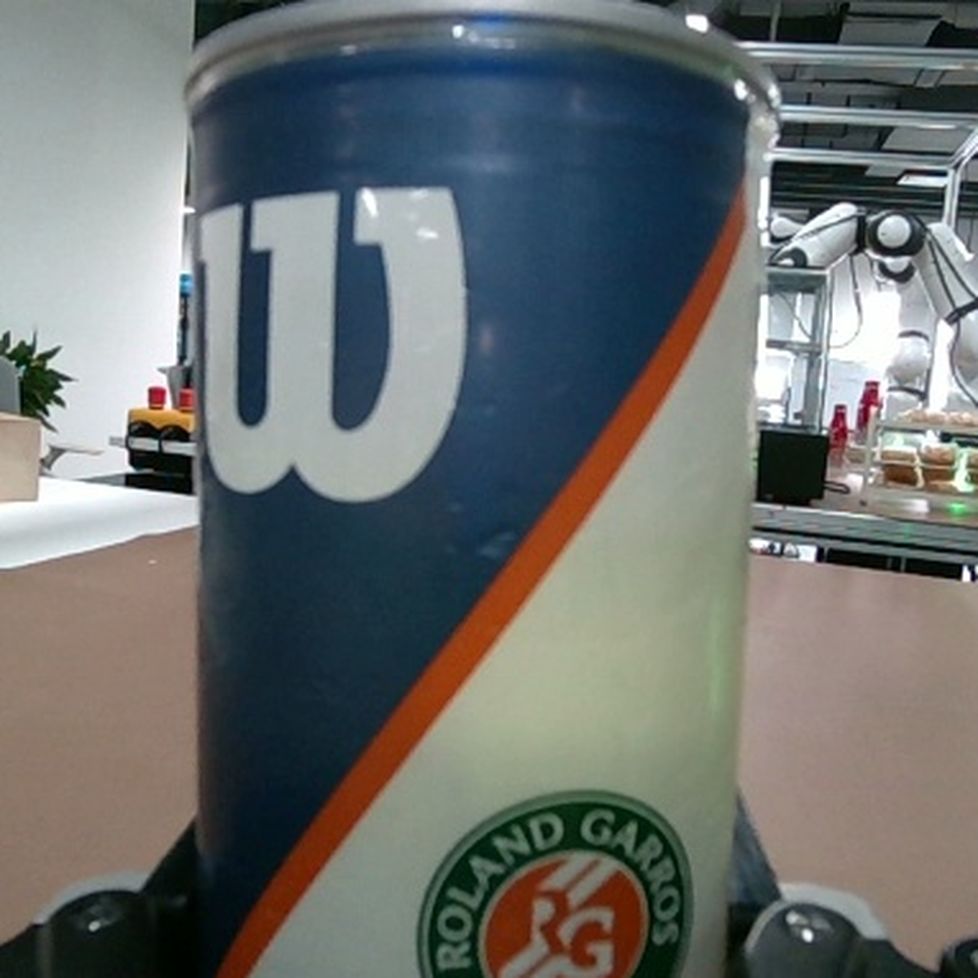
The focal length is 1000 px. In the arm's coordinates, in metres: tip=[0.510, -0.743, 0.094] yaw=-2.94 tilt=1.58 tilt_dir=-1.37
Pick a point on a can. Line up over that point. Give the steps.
Can: pixel (480, 195)
Going straight down, the gripper lands: below the image
Offset right in the image ≈ -0.003 m
Offset up in the image ≈ -0.067 m, after correcting for the viewing angle (in raw pixels, the point is above the landing spot)
Image right, in the arm's axes = (cos(yaw), sin(yaw)) = (cos(-2.94), sin(-2.94)) = (-0.980, -0.200)
Image up, in the arm's axes = (-sin(yaw), cos(yaw)) = (0.200, -0.980)
Move = offset right × image right + offset up × image up = -0.003 × (-0.980, -0.200) + (-0.067) × (0.200, -0.980) = (-0.010, 0.066) m
Target = tip + move = (0.510, -0.743) + (-0.010, 0.066) = (0.500, -0.677) m
Length of the move = √((-0.010)² + 0.066²) = 0.067 m
Lined up to begin with (within 0.02 m)? 0.067 ≥ 0.02, so no
